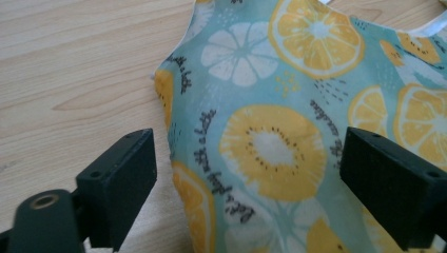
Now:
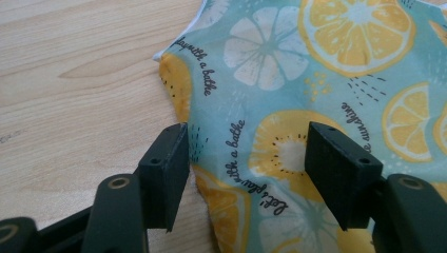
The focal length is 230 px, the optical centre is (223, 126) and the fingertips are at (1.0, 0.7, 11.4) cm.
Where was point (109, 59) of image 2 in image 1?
[99, 92]
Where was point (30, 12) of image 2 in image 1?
[25, 48]
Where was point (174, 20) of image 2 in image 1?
[159, 54]
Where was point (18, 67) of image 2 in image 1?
[14, 101]
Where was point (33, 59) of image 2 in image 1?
[28, 93]
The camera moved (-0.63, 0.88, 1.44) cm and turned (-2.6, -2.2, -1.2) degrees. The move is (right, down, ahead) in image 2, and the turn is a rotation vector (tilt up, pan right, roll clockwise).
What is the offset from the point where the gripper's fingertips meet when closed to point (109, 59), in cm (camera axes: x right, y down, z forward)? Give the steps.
Match in image 1: (99, 92)
Lens distortion: small
With the camera's turn undone = (99, 92) rotated by (2.6, 2.2, 1.2) degrees = (110, 80)
Parallax in y = 80 − 59 = 21 px
Pixels from centre = 80 − 126 = -46 px
Depth = (focal length × move down − pixels from centre × move ahead) ÷ parallax = (230 × 0.88 − (-46) × 1.44) ÷ 21 = (202.4 − (-66.24)) ÷ 21 = 268.64 ÷ 21 = 12.8 cm
Right of the camera = (x − centre x) × depth ÷ focal length = (109 − 223) × 12.8 ÷ 230 = -6.3 cm
Down from the camera = (y − centre y) × depth ÷ focal length = (59 − 126) × 12.8 ÷ 230 = -3.7 cm
Offset = (right, down, depth) − fingertips = (-6.3, -3.7, 12.8) − (1.0, 0.7, 11.4) = (-7.3, -4.4, 1.4) cm
Is that point where the fingertips would close? no
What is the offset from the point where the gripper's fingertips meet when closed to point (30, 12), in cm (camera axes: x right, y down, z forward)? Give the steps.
Match in image 1: (25, 48)
Lens distortion: small
With the camera's turn undone = (25, 48) rotated by (2.6, 2.2, 1.2) degrees = (39, 35)
Parallax in y = 35 − 12 = 23 px
Pixels from centre = 35 − 126 = -91 px
Depth = (focal length × move down − pixels from centre × move ahead) ÷ parallax = (230 × 0.88 − (-91) × 1.44) ÷ 23 = (202.4 − (-131.04)) ÷ 23 = 333.44 ÷ 23 = 14.5 cm
Right of the camera ≈ -12.3 cm
Down from the camera ≈ -7.3 cm
Offset = (right, down, depth) − fingertips = (-12.3, -7.3, 14.5) − (1.0, 0.7, 11.4) = (-13.3, -8.0, 3.1) cm
Is that point where the fingertips would close? no
